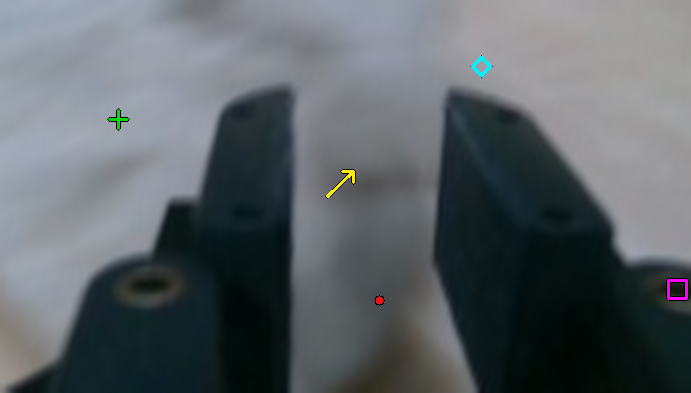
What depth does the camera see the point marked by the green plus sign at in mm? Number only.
122
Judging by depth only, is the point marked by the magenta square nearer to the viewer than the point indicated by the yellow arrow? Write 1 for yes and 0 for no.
1
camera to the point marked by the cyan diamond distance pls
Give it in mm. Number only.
147
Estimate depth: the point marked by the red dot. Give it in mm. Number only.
106
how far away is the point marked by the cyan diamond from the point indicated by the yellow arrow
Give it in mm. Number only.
47
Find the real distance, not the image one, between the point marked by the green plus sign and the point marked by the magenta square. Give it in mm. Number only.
83
